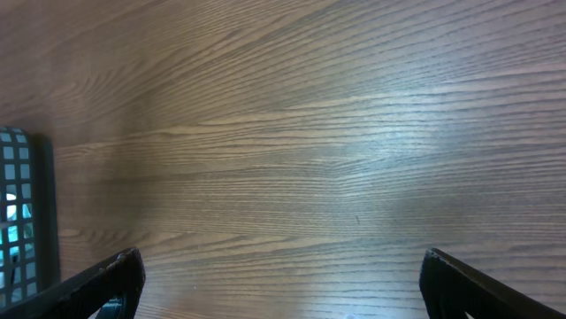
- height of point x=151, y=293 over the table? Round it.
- 0cm
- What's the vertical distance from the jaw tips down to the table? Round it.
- 25cm
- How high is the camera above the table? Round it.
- 34cm
